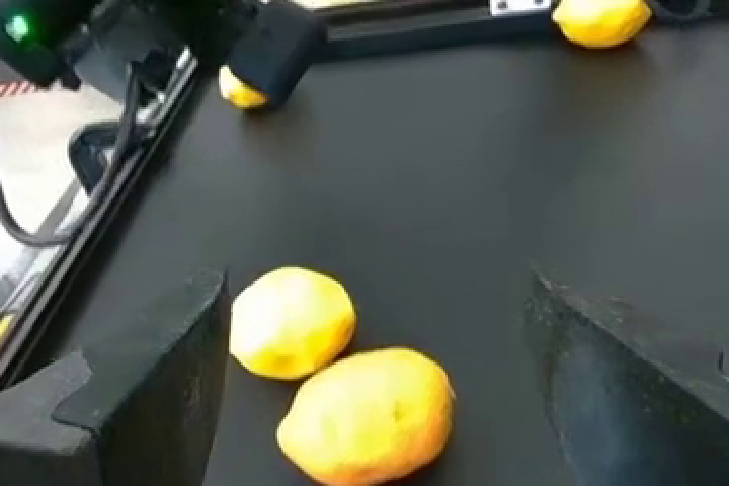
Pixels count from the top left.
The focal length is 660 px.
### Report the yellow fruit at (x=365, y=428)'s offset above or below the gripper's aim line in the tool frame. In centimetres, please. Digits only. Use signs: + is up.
-13.3

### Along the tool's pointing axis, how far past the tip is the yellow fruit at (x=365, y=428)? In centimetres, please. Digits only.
12.3

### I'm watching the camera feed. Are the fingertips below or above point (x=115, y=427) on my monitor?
above

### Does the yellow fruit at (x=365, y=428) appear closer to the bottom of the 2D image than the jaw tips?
yes

